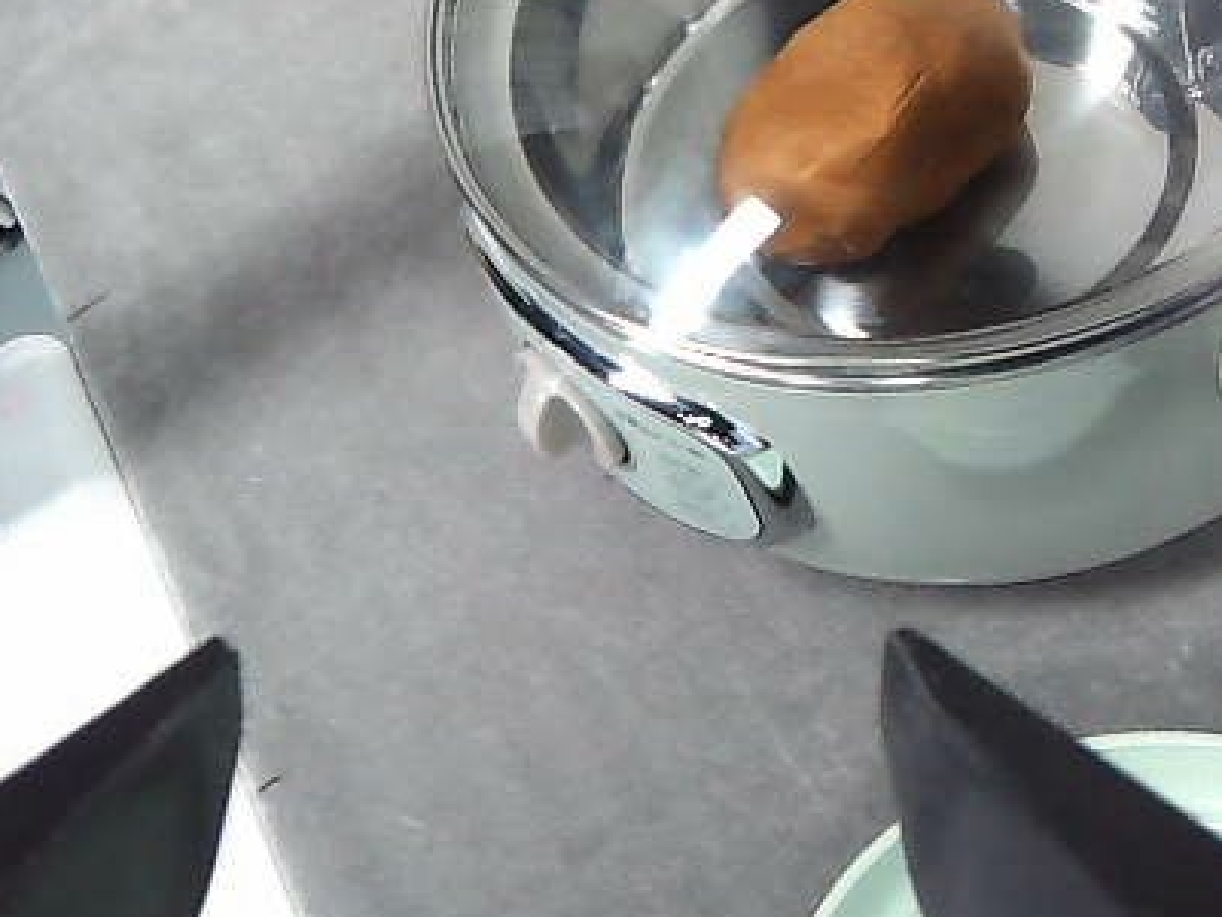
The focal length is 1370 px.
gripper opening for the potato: 8.2 centimetres
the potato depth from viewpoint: 34.8 centimetres
